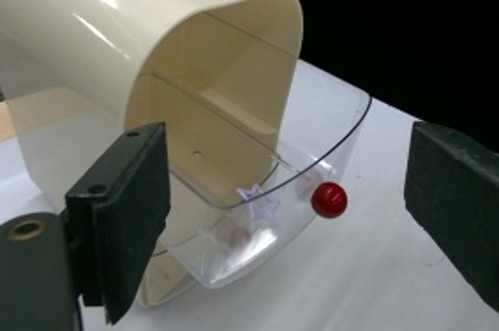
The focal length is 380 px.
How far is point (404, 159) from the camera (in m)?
0.438
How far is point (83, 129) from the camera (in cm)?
18.7
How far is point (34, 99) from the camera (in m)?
0.222
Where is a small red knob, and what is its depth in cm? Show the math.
Location: (330, 199)
Opposite edges: (317, 188), (341, 212)
Apparent span = sqrt((341 - 317)**2 + (212 - 188)**2) = 34 px
Physical span ~ 1.5 cm
Distance = focal length * physical span / apparent span = 380 * 1.5 / 34 = 16.8 cm
